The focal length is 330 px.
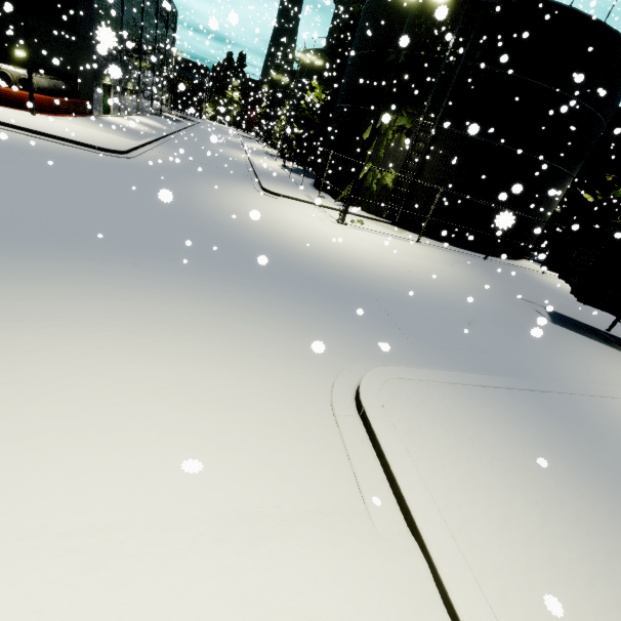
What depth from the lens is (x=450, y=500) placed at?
399 cm

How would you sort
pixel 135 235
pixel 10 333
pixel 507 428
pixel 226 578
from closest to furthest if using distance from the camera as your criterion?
pixel 226 578 < pixel 10 333 < pixel 507 428 < pixel 135 235

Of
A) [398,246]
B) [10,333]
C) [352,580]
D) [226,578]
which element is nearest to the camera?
[226,578]

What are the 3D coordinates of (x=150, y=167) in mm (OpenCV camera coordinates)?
(-8135, -7259, 16383)

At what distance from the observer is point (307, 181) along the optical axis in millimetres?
29029

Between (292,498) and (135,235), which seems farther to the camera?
(135,235)

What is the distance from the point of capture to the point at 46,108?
19.8m

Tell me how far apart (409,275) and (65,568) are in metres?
12.3

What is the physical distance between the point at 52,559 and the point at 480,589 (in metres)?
3.76

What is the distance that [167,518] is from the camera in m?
3.18

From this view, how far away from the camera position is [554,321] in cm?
1316

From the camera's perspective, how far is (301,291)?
8638 millimetres

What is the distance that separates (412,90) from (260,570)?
22.7 meters

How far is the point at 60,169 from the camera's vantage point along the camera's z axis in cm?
1183

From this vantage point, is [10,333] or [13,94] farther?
[13,94]

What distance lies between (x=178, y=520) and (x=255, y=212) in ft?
10.1

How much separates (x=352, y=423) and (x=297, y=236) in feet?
31.4

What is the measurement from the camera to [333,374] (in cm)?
591

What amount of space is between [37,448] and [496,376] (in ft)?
25.2

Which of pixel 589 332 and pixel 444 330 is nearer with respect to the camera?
pixel 444 330

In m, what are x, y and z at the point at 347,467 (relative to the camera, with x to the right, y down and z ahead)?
(0.48, 2.03, 4.30)

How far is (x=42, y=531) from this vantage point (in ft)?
9.21

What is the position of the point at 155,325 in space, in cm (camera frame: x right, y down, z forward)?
(-270, 25, 566)
